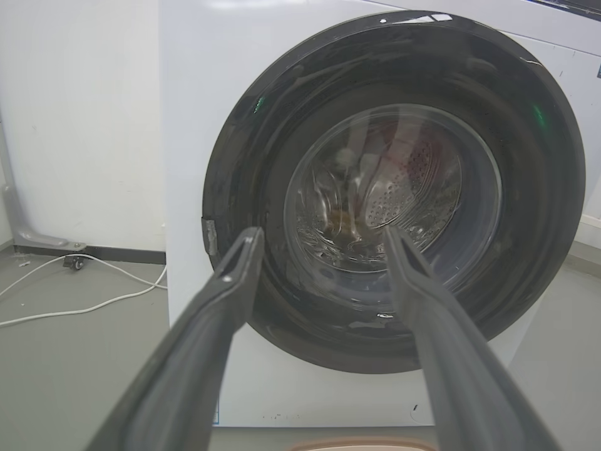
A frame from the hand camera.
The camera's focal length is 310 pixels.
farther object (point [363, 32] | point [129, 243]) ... Point [129, 243].
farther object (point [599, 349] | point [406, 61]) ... Point [599, 349].
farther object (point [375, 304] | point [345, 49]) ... Point [375, 304].
